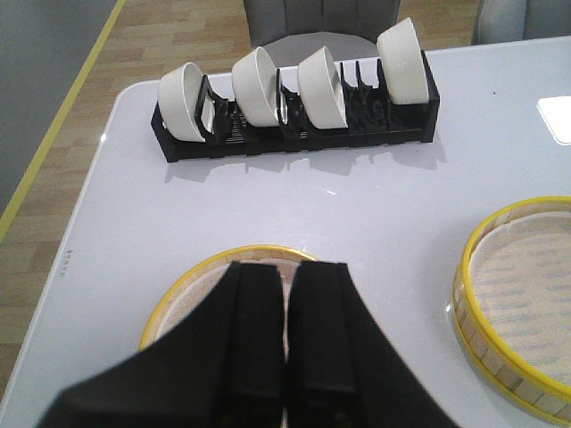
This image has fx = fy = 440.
(1) Which is farther out, the point at column 471, row 335 or the point at column 20, row 281?
Solution: the point at column 20, row 281
(2) Find the distance between the point at column 72, row 373 and the camera. I need it in centimetres.
Solution: 48.0 cm
(3) Could you check if the point at column 488, row 385 is closer to the camera than 63 cm? Return a boolean.
Solution: true
(4) How far does the point at column 471, row 335 sit from the point at column 109, row 276 (centimetres)?
Solution: 42.3 cm
